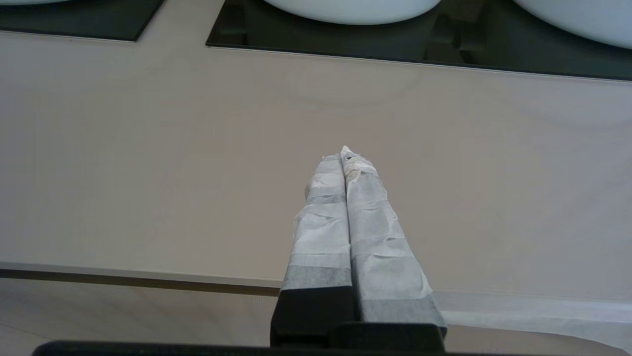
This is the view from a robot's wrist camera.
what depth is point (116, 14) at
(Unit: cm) around 39.5 cm
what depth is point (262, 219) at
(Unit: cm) around 25.3 cm
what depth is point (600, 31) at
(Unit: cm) around 38.4 cm
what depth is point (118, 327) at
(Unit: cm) around 21.1 cm
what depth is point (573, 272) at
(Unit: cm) around 23.9 cm
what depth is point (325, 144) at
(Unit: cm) around 29.7 cm
